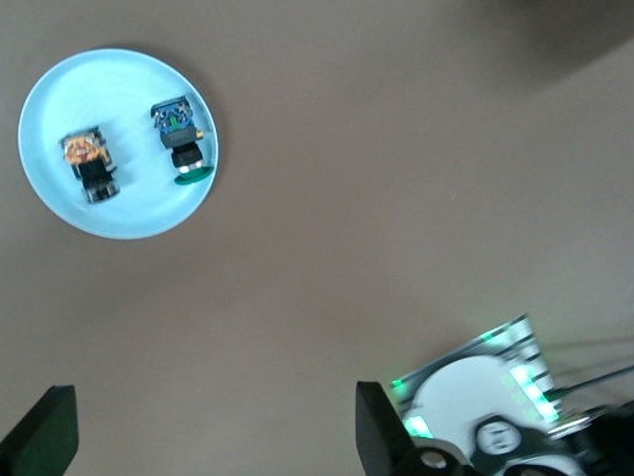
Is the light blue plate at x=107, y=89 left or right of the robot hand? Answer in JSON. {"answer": "left"}
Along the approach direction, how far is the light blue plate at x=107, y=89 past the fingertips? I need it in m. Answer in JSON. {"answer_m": 0.289}
